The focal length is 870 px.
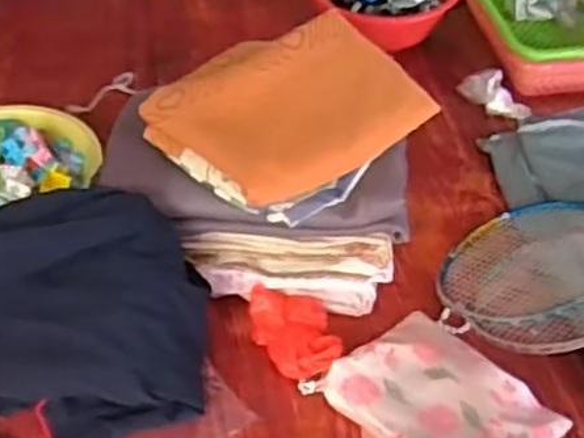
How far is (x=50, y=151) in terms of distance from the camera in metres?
1.07

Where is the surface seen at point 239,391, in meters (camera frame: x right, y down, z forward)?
(-0.054, 0.178, 0.895)

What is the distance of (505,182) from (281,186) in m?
0.36

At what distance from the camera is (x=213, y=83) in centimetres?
94.2

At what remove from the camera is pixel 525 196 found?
1093mm

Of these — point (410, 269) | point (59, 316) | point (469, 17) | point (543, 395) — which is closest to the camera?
point (59, 316)

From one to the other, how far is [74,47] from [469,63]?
23.93 inches

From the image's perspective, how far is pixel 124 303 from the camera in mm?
825

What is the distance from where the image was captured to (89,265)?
0.83 metres

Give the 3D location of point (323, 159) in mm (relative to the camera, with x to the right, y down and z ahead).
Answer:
(32, -62, 900)

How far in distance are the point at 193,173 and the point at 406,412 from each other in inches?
12.60

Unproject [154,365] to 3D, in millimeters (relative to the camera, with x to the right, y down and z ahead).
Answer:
(-130, 138, 818)

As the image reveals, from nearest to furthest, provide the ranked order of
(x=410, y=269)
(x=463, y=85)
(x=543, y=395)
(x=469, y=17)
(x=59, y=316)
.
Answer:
(x=59, y=316), (x=543, y=395), (x=410, y=269), (x=463, y=85), (x=469, y=17)

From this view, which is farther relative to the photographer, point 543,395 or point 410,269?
point 410,269

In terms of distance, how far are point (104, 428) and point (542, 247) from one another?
525 millimetres

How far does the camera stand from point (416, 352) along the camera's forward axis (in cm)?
88.2

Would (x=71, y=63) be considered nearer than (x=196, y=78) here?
No

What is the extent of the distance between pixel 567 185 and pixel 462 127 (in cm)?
17.8

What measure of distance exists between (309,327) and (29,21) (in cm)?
84.6

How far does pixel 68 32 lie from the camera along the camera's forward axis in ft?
4.56

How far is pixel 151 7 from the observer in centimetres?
144.3

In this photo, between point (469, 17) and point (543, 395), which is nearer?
point (543, 395)

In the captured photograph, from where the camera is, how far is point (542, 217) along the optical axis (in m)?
1.02
